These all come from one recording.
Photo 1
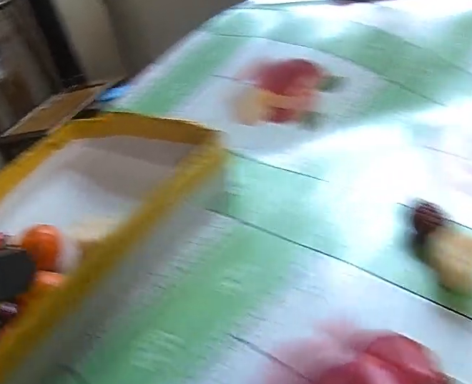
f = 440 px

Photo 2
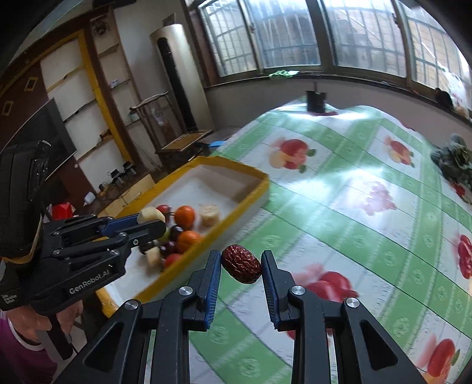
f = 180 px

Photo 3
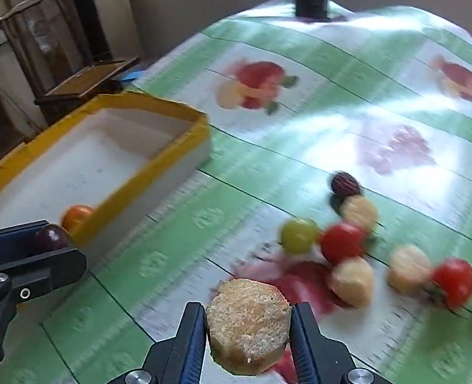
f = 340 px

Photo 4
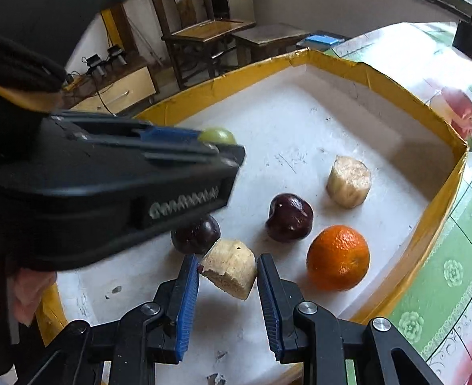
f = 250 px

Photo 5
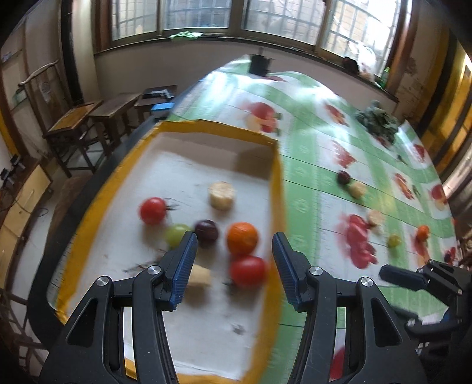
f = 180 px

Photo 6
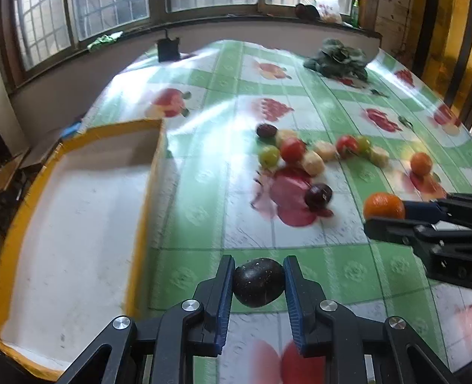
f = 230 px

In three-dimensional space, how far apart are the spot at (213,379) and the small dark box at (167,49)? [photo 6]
60.4 cm.
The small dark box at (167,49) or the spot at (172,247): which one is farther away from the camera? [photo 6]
The small dark box at (167,49).
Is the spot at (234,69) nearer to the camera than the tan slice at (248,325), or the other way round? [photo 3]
The tan slice at (248,325).
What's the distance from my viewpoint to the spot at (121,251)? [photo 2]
11.2 cm.
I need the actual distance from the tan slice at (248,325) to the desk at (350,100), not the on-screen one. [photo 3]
32.6 cm.
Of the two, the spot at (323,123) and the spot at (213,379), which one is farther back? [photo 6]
The spot at (323,123).
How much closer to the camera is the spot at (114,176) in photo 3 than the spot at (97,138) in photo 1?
5.3 cm.
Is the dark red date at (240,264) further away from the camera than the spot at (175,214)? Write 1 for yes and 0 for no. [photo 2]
0
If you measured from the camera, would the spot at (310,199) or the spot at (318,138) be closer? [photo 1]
The spot at (310,199).
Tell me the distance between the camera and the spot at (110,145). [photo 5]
117.7 cm.
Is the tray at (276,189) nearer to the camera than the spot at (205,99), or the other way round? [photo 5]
The tray at (276,189).
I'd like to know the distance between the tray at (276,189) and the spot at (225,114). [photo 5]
18.5 cm.
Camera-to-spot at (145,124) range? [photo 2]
140.4 cm.
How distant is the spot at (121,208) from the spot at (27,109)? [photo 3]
204.6 cm.
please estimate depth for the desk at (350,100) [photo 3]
36.6 cm.
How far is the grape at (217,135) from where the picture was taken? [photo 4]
15.7 cm.
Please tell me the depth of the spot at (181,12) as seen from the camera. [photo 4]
124.8 cm.
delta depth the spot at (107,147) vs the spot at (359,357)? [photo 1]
19.9 cm.
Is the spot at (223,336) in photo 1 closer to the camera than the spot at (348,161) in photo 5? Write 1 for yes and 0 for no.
1
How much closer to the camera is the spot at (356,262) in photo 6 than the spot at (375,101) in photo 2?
57.3 cm.
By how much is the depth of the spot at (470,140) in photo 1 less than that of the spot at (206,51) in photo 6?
20.0 cm.
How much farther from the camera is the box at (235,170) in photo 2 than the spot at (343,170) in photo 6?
4.5 cm.
